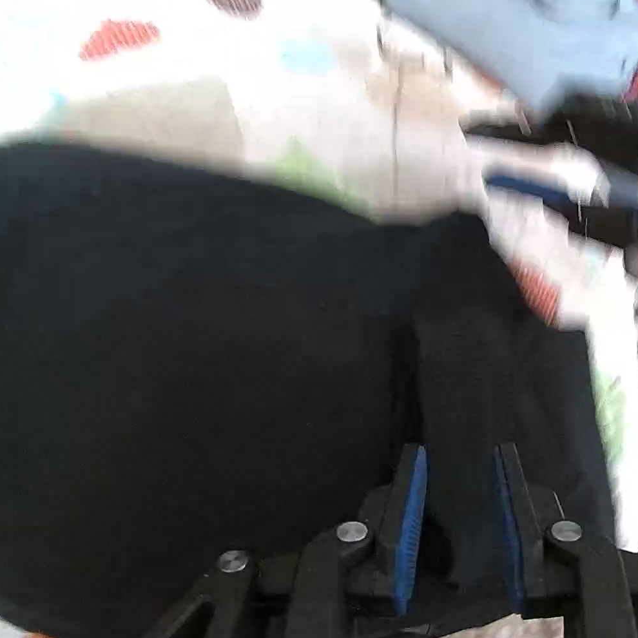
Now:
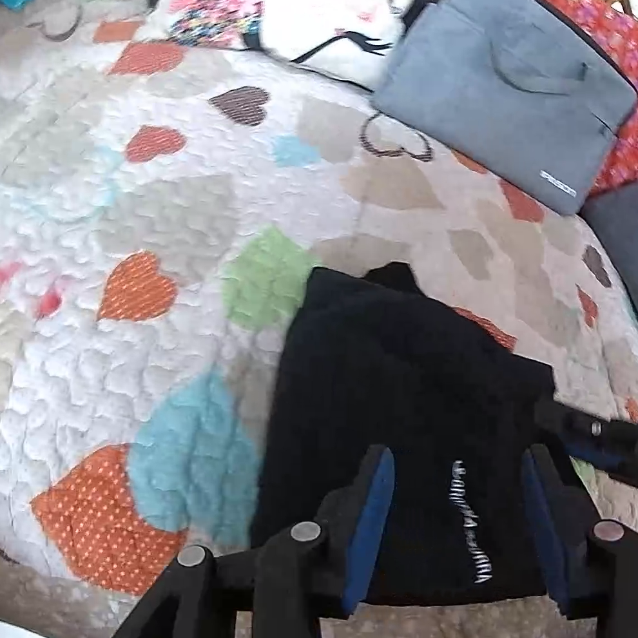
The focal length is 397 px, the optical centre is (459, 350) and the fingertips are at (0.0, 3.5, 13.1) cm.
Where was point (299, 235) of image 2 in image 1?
[328, 155]
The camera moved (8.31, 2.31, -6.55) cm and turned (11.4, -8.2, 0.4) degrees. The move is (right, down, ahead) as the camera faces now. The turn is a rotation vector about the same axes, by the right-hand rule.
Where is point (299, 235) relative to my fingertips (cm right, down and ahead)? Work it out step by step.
In image 1: (328, 155)
Lens distortion: noticeable, but triangulation still works here
With the camera's turn undone = (328, 155) rotated by (-11.4, 8.2, -0.4) degrees = (395, 251)
Shift in x = 395 − 299 = 96 px
Pixels from centre = 395 − 459 = -64 px
Depth = (focal length × move right − pixels from centre × move ahead) / shift = (397 × 8.31 − (-64) × (-6.55)) / 96 = (3299.07 − 419.2) / 96 = 2879.87 / 96 = 30.0 cm
Right of the camera ≈ -13.2 cm
Down from the camera ≈ -9.5 cm
From the fingertips = (right, down, depth) − fingertips = (-13.2, -9.5, 30.0) − (0.0, 3.5, 13.1) = (-13.2, -13.0, 16.9) cm
Would the fingertips close on that exact spot? no
